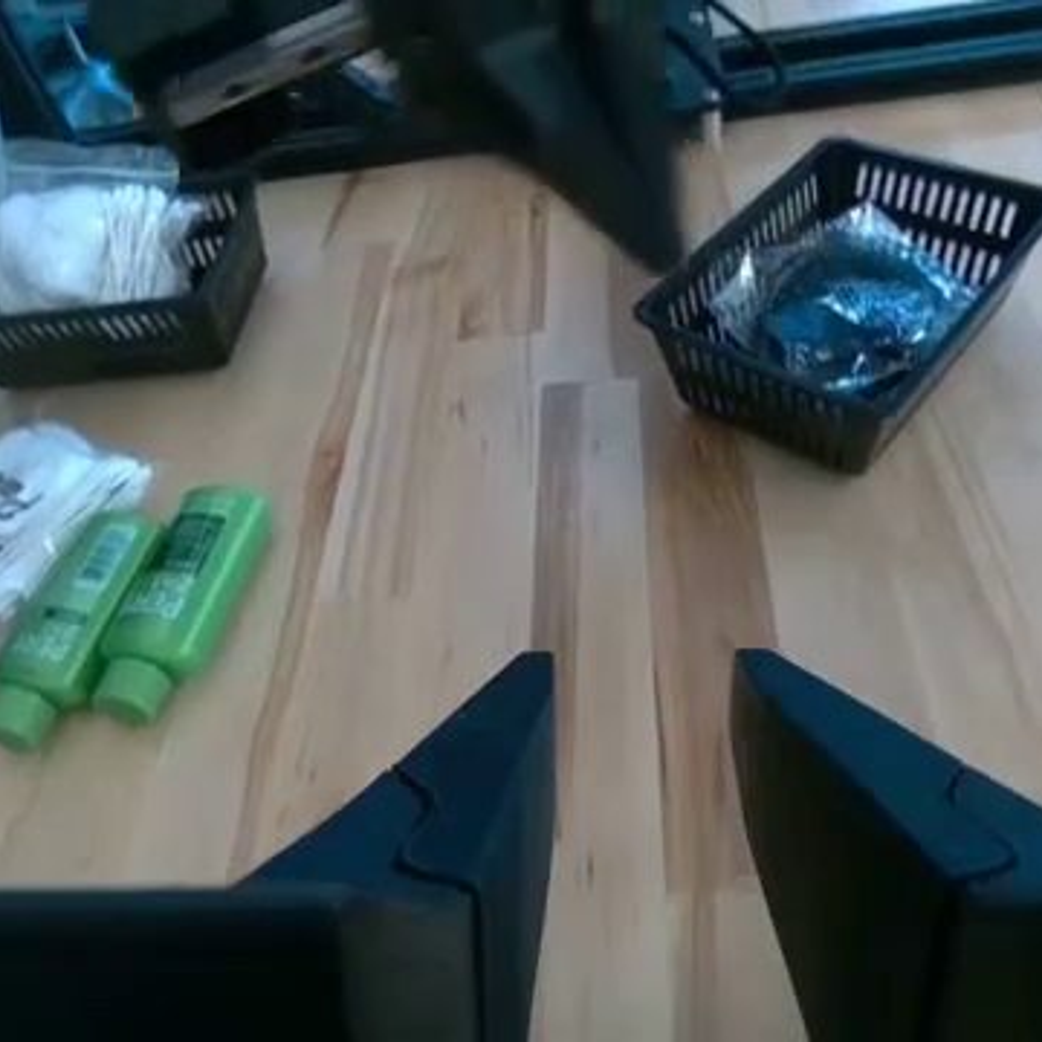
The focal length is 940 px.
Want the bottle at (160, 641) farther from the image centre? Push it from which side, right or left?
Answer:
right
Which side of the image centre has room free of the black basket at (976, 218), right or left?
Answer:
left
